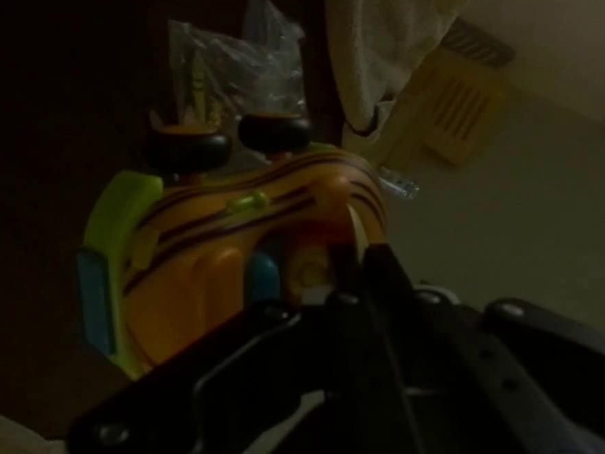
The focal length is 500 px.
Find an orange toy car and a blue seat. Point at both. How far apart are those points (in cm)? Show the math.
Orange toy car: at (213, 248), depth ≈ 14.5 cm
Blue seat: at (262, 277), depth ≈ 15.0 cm
Gap in the image plane ≈ 1.7 cm
Depth gap = 15.0 − 14.5 = 0.5 cm
Distance = √(gap in the image plane² + depth gap²) = √(1.7² + 0.5²) = 1.8 cm
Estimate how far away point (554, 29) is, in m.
1.310
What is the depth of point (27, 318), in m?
0.324
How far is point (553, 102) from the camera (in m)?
1.524
